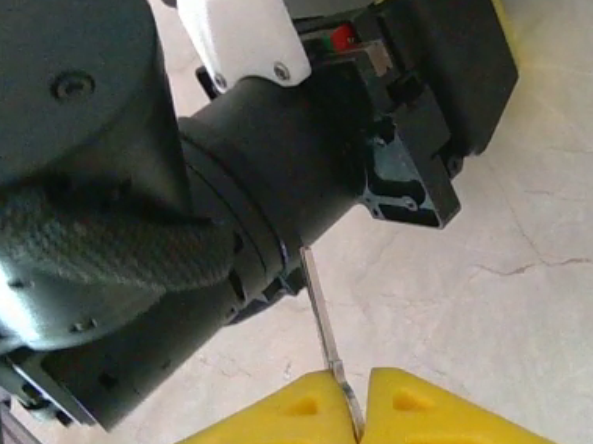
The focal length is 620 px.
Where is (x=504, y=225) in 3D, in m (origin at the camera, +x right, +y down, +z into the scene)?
(0.084, 0.002, 0.242)

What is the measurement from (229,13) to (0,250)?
10.9cm

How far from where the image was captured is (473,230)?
253 millimetres

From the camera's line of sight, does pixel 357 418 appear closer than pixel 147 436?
Yes

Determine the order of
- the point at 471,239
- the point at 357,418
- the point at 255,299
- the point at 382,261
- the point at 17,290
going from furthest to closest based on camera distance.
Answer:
the point at 382,261
the point at 471,239
the point at 255,299
the point at 17,290
the point at 357,418

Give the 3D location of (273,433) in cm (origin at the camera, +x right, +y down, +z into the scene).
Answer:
(-0.3, 2.5, 7.5)

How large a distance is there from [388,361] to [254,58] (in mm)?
167

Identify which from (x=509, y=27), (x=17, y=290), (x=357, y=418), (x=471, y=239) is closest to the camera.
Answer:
(x=357, y=418)

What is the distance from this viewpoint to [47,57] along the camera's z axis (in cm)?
9.6

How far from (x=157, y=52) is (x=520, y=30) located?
18.3cm

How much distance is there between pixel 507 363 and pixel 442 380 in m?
0.035

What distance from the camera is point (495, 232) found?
0.245 meters

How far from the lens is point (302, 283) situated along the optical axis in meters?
0.196

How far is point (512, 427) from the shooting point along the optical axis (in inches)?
2.88

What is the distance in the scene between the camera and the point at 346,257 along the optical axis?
31.3cm

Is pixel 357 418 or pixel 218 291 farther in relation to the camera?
pixel 218 291

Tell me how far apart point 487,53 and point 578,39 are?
4.2 cm

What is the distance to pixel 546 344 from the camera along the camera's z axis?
0.227 meters

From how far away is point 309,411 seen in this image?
0.266 feet

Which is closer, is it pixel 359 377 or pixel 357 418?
pixel 357 418

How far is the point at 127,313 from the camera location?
12.5 centimetres

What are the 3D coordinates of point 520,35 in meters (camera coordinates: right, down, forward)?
(0.090, -0.075, 0.235)

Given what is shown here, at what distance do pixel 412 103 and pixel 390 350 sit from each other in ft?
0.493
